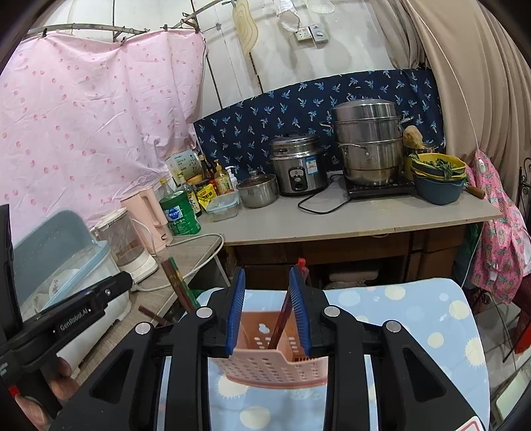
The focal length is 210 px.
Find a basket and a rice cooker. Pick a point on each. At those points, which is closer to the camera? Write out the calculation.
Basket: pixel (284, 367), depth ≈ 22.2 cm
Rice cooker: pixel (297, 156), depth ≈ 81.4 cm
Comparison: 22.2 < 81.4
Answer: basket
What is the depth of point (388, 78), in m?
0.710
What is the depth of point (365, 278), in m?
1.020
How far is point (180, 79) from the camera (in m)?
0.899
